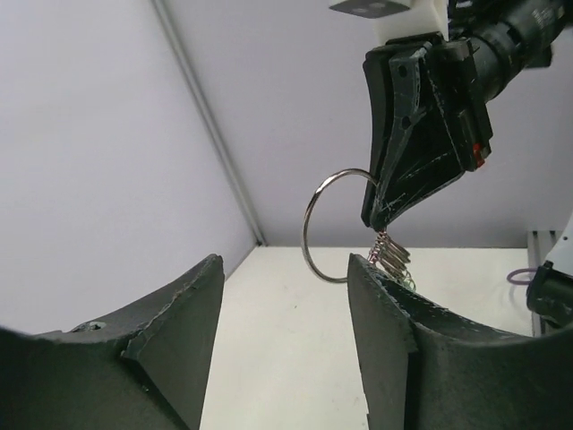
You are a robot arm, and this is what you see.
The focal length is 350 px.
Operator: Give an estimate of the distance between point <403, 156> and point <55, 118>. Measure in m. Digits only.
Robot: 0.677
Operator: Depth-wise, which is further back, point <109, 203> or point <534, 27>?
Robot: point <109, 203>
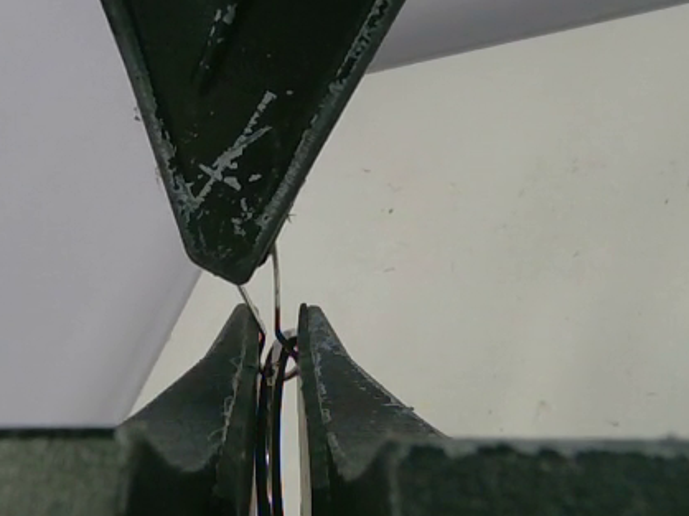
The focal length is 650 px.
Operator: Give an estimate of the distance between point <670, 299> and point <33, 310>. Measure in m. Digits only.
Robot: 0.605
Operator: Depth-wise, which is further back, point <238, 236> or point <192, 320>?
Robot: point <192, 320>
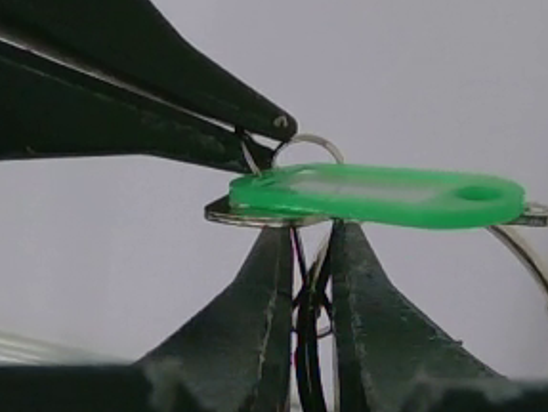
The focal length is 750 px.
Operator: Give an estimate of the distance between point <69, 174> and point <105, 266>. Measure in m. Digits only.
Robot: 0.120
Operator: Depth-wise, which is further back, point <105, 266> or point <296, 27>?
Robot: point <105, 266>
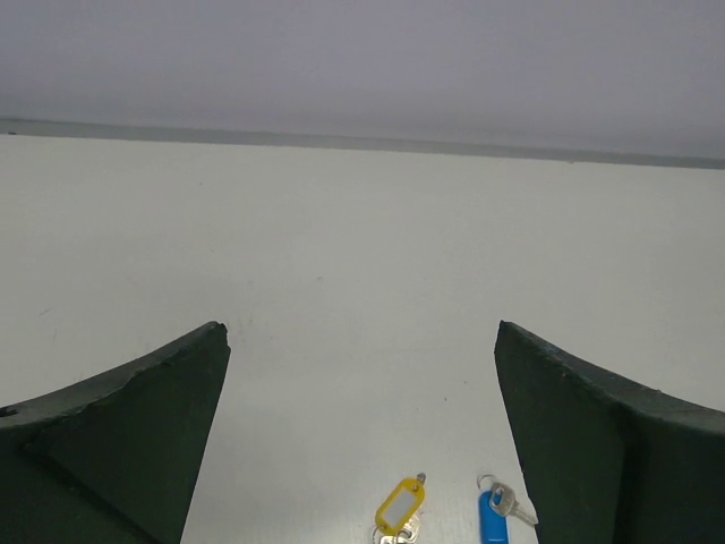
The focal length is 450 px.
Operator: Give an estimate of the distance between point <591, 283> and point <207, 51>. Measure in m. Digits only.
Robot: 0.485
